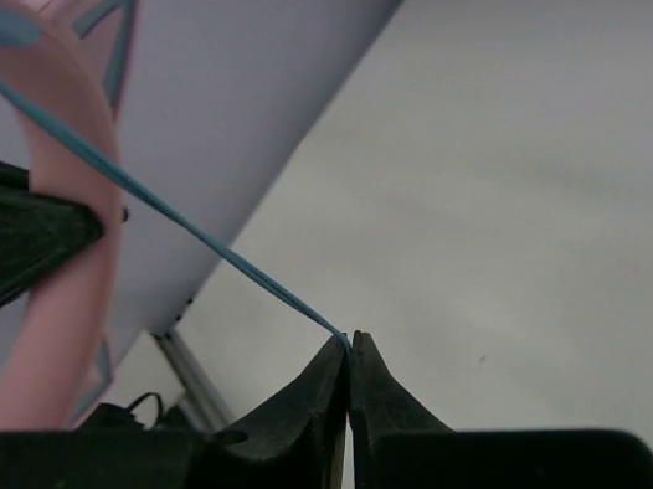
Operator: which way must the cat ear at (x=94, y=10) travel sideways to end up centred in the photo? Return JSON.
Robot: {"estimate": "right"}
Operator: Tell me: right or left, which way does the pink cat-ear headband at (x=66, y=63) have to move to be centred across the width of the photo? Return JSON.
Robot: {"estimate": "right"}
